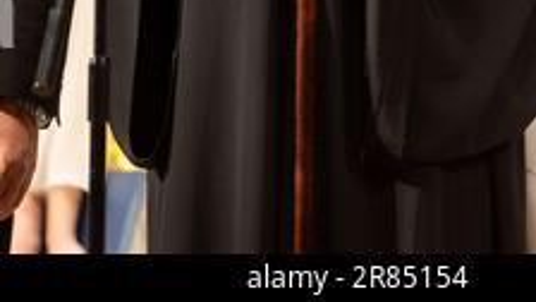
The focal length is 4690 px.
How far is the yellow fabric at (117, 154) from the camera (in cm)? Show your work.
Edges: (107, 132), (136, 171)
True size ≈ 12.7 cm
Size in the image = sqrt((136 - 107)^2 + (171 - 132)^2) = 49 px
Depth = focal length * true size / size in the image = 4690 * 12.7 / 49 = 1215.6 cm
